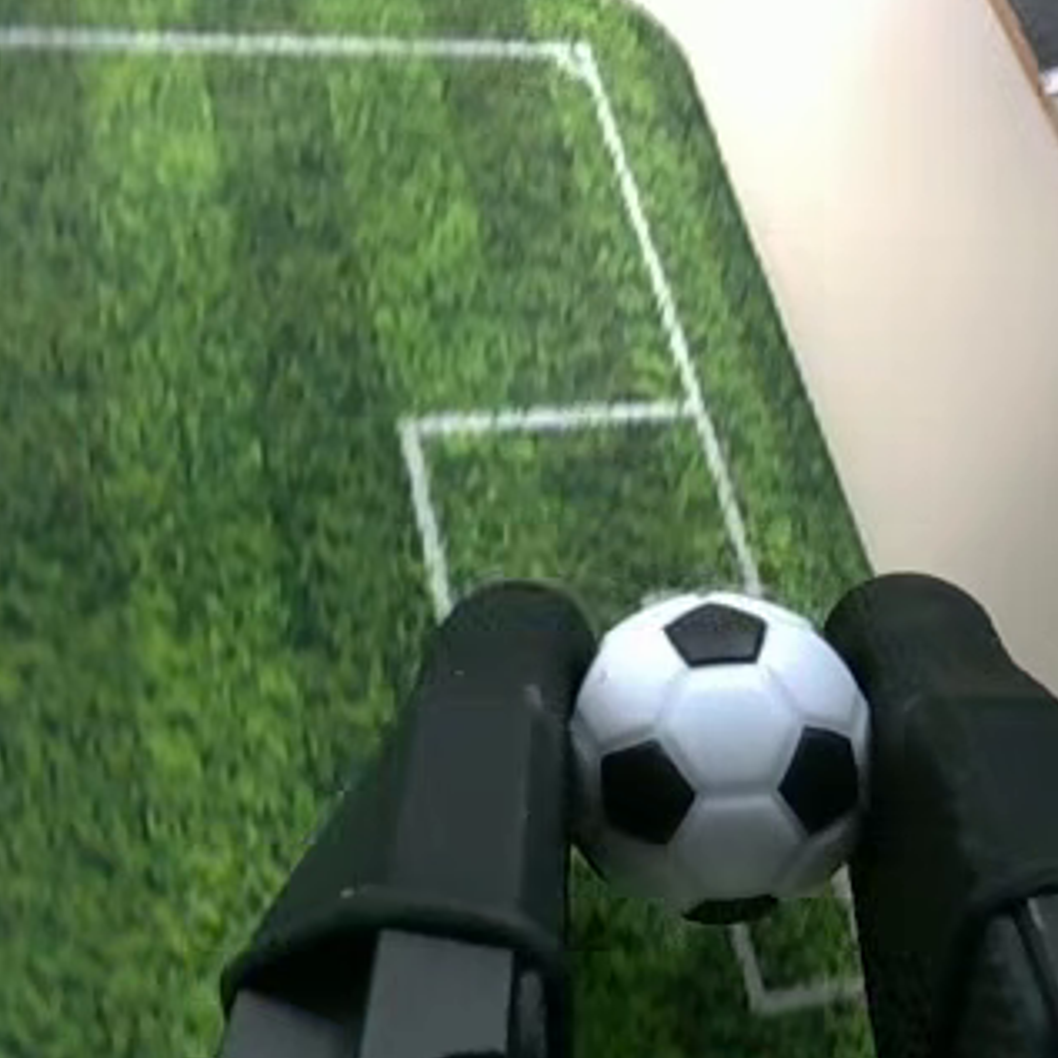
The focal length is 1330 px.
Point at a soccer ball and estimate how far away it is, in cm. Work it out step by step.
Location: (719, 755)
Endpoints: (720, 592), (720, 919)
Span in the image = 919 − 592 = 327 px
Physical span ≈ 2.2 cm
Distance = focal length × physical span ÷ span in the image = 1330 × 2.2 ÷ 327 = 8.9 cm
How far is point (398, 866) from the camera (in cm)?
6.4
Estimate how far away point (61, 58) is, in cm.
13.9
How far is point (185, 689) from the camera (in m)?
0.110
